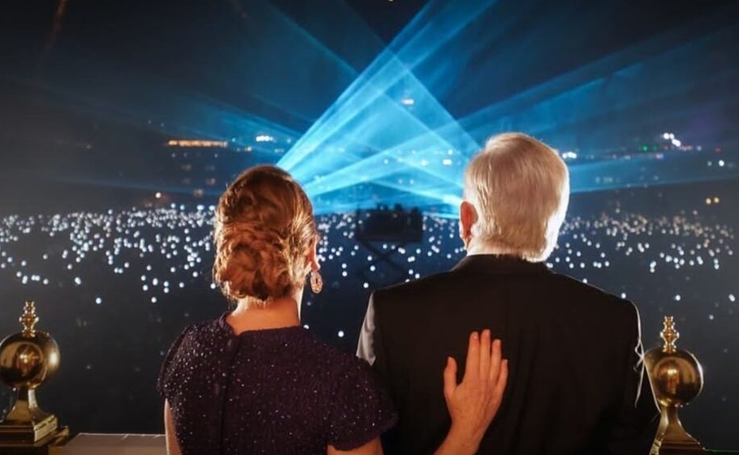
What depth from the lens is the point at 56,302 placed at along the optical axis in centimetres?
738

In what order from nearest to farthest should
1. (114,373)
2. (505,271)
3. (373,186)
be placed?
(505,271) → (114,373) → (373,186)

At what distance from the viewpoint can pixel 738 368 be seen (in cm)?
467

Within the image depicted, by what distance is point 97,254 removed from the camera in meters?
9.47

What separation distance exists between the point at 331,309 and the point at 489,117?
170 inches

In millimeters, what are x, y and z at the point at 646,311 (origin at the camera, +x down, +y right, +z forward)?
(848, 2777, 6490)

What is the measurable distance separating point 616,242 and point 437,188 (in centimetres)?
365

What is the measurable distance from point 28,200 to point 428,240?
724 cm

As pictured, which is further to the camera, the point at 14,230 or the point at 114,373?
the point at 14,230

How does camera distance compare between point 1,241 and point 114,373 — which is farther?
point 1,241

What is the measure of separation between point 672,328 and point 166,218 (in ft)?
42.4

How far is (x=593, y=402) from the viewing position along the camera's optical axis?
38.0 inches

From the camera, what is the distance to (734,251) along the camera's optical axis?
1013 centimetres

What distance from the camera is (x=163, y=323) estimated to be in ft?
20.7

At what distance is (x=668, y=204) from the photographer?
11087 millimetres

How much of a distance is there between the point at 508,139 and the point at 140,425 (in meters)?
3.35

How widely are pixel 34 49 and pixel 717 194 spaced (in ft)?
33.9

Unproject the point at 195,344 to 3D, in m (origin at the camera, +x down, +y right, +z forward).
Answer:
(0.16, -0.24, 0.90)

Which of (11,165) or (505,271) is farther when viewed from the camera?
(11,165)

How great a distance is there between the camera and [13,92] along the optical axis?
8011 millimetres

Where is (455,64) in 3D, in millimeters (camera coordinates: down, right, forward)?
(-2184, 1147, 8725)

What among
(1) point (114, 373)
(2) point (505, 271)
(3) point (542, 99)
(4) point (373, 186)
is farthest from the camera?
(4) point (373, 186)

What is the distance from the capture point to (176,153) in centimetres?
1191
